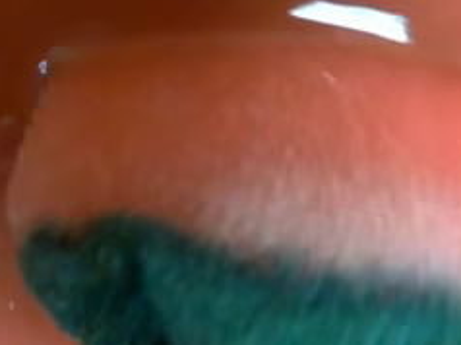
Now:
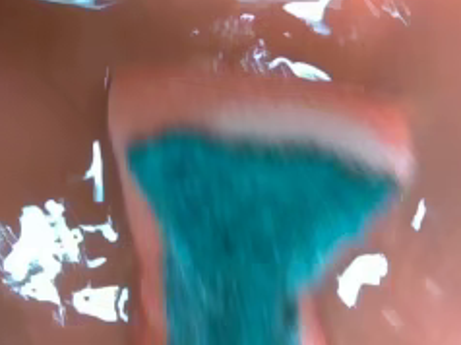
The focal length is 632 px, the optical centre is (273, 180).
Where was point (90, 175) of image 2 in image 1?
moved
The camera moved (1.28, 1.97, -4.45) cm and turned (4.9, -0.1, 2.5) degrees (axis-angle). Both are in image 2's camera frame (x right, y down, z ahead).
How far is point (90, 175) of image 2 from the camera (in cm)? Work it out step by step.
Same point in image 1: it moved, so can't triangulate
Depth ≈ 12.0 cm
